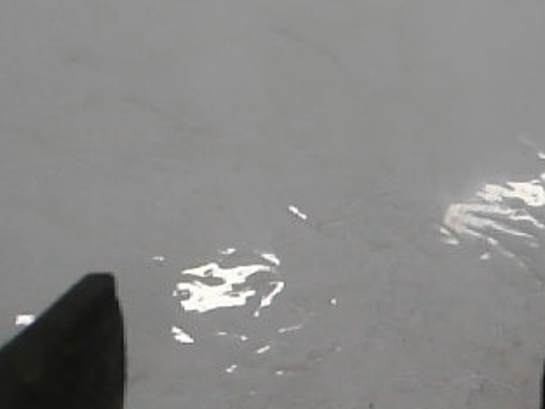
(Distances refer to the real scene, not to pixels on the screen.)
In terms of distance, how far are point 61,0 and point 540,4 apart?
154 mm

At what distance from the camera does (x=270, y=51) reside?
0.781 feet

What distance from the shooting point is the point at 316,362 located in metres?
0.237

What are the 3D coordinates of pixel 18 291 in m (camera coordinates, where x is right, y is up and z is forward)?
(-0.059, -0.020, 0.213)

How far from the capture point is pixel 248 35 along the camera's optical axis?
9.30 inches

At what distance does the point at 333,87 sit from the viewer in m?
0.244

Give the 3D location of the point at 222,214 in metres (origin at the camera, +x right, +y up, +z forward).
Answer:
(-0.013, -0.003, 0.231)

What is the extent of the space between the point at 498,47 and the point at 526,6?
0.77 inches

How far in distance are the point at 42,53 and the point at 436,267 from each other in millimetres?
124

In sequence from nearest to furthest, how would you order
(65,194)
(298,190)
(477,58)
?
(65,194) < (298,190) < (477,58)

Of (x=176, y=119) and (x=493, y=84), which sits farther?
(x=493, y=84)

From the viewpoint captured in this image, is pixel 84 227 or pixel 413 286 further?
pixel 413 286

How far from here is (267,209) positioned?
0.235 m

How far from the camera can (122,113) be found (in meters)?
0.223

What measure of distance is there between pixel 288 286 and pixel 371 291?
0.025 meters

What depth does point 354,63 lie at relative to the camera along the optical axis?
24.7 centimetres

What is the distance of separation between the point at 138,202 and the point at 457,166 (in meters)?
0.097

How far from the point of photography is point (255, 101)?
23.6cm

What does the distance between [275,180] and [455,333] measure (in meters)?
0.070

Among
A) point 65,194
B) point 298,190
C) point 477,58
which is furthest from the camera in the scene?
point 477,58

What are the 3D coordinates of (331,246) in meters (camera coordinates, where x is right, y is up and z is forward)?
(0.016, -0.012, 0.241)

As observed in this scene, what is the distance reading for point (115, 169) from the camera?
8.74 inches

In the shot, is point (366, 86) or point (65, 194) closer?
point (65, 194)
